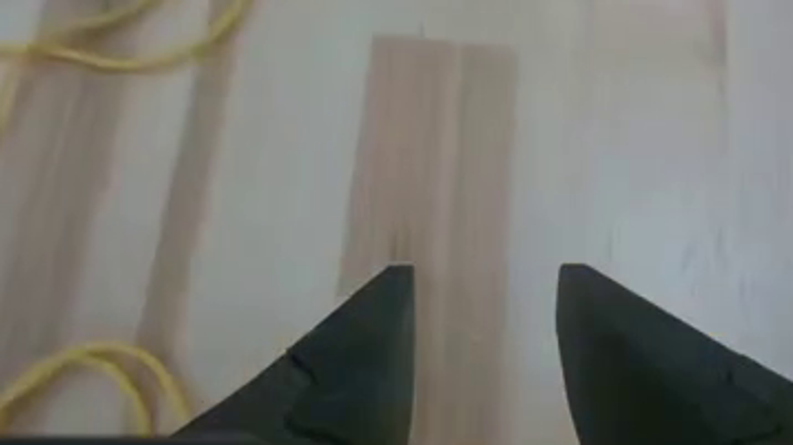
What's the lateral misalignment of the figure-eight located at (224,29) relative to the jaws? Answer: Left by 6.1 centimeters.
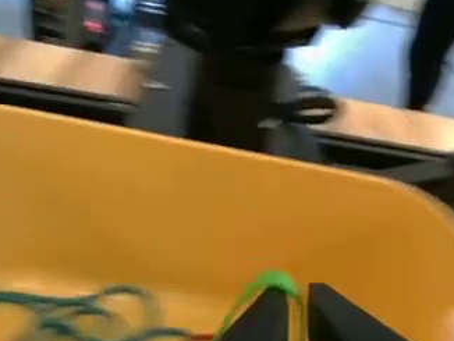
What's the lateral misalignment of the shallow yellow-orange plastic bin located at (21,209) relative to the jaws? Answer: Left by 10.9 centimeters.
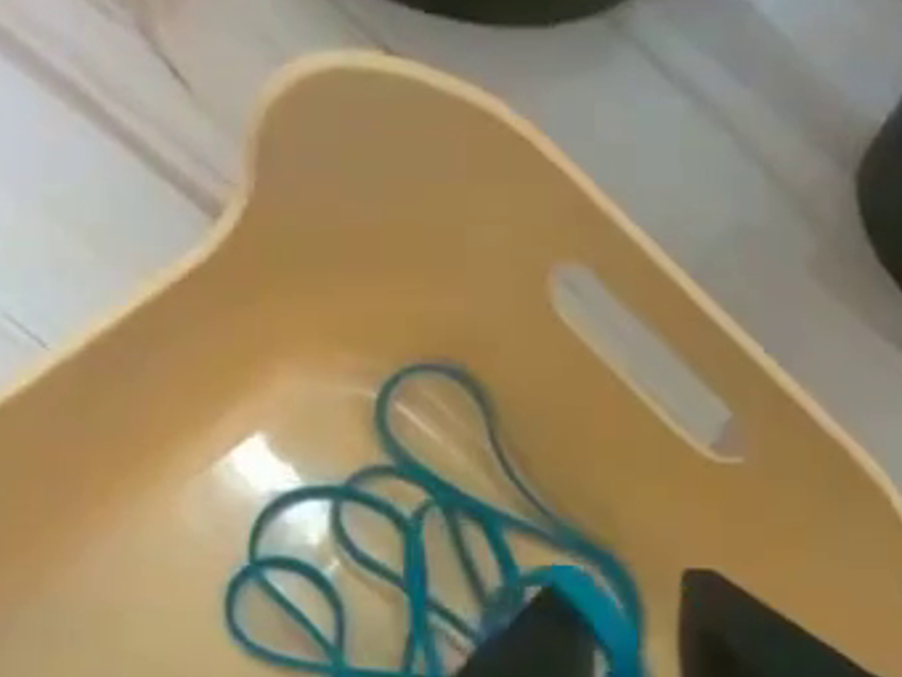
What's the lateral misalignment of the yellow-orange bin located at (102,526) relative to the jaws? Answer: Left by 10.4 centimeters.
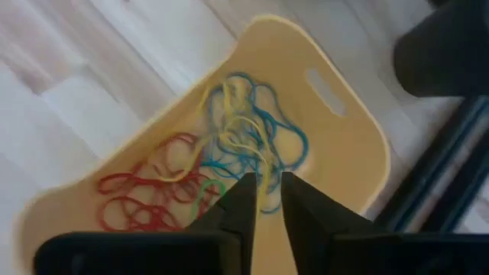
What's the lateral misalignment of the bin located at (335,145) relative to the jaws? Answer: Right by 7.2 centimeters.
